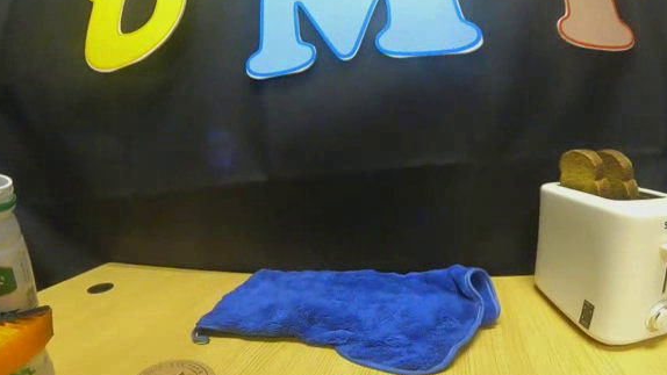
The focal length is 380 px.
Compute the depth of the spot at pixel (x=220, y=72) in camera coordinates.
A. 0.357m
B. 0.603m
B
Range to the spot at pixel (x=473, y=141)?
A. 0.160m
B. 0.089m
C. 0.522m
D. 0.290m
C
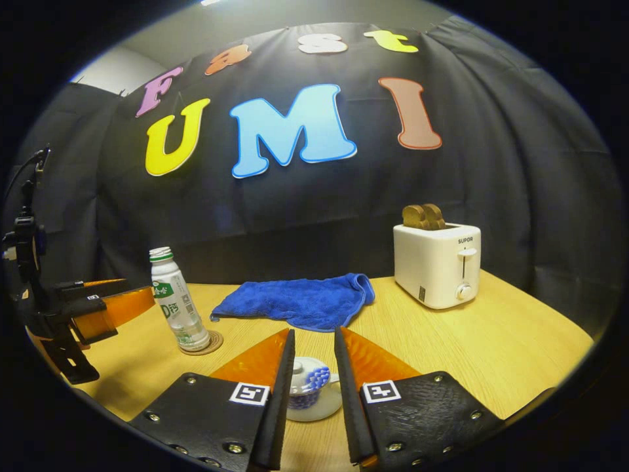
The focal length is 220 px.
Compute the depth of the white toaster at pixel (x=437, y=263) in camera coordinates.
A. 0.627m
B. 0.154m
C. 0.076m
D. 0.311m
D
Range to the teapot at pixel (x=307, y=387)?
A. 0.123m
B. 0.086m
C. 0.060m
A
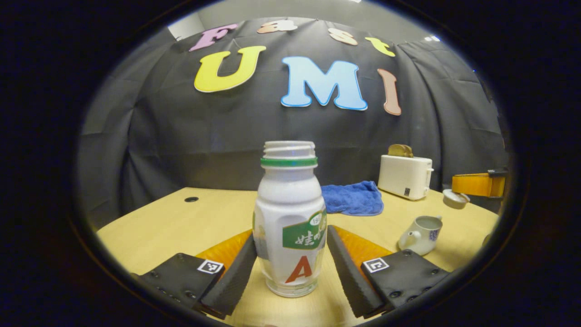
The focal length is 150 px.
Compute the depth of the spot at pixel (x=226, y=260) in camera coordinates.
A. 0.043m
B. 0.077m
B
Range to the spot at pixel (x=399, y=195)?
A. 0.324m
B. 0.464m
B
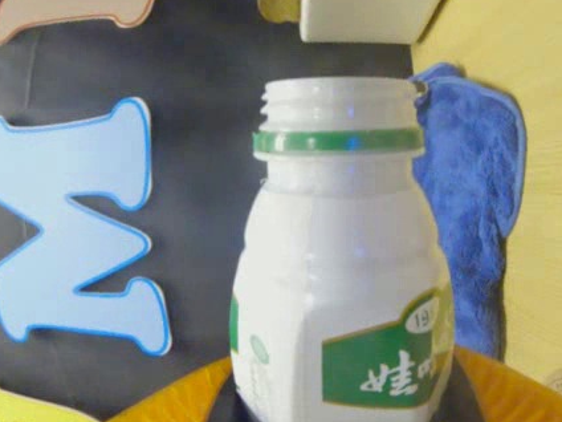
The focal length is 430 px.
Compute the depth of the spot at pixel (x=37, y=218) in camera coordinates.
A. 0.121m
B. 0.568m
C. 0.056m
D. 0.262m
B
Range to the spot at pixel (x=172, y=29)?
A. 1.160m
B. 0.576m
B
